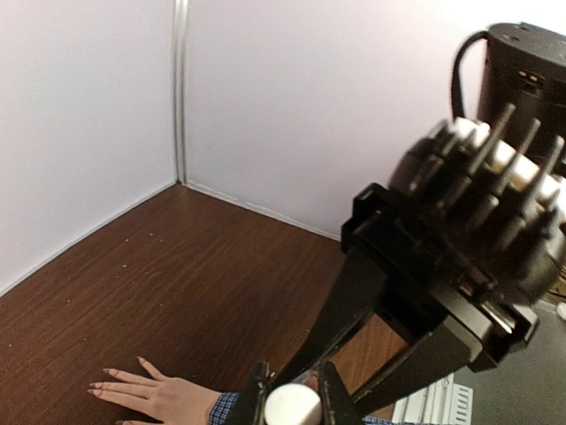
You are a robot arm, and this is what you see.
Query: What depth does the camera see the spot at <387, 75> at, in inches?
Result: 20.4 in
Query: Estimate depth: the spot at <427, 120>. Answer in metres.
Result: 0.522 m
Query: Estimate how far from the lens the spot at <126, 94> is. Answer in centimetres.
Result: 60.4 cm
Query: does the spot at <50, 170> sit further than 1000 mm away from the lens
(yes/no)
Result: No
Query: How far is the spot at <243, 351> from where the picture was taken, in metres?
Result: 0.418 m
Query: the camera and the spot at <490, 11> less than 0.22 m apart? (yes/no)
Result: No
